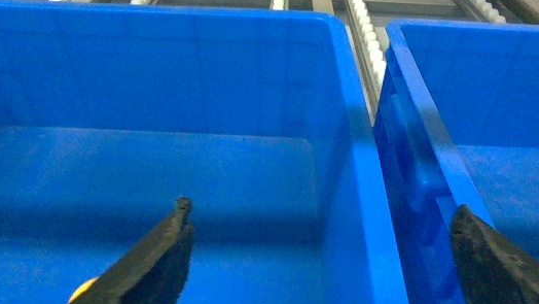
Question: For alignment with the blue crate at pixel (92,115), what lateral step should the arm take? In cm, please. Roughly is fine.
Answer: 24 to the left

